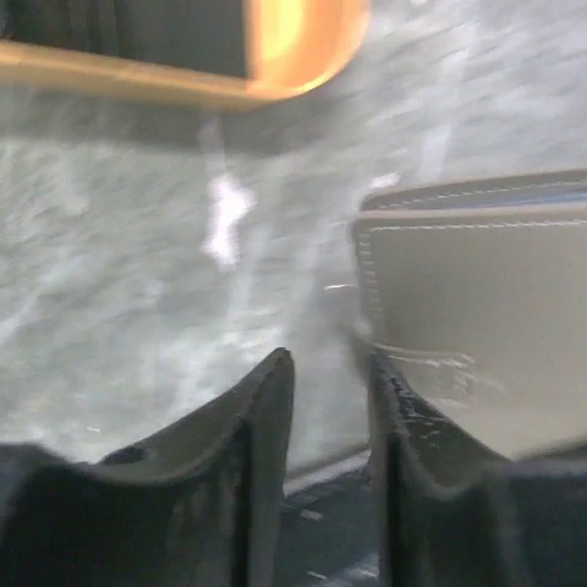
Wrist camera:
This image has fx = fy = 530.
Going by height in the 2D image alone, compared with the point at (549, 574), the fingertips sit higher.
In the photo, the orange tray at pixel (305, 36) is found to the left of the gripper.
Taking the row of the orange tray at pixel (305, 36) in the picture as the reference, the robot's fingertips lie below it.
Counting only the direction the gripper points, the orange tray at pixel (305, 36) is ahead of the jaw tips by 5 inches.
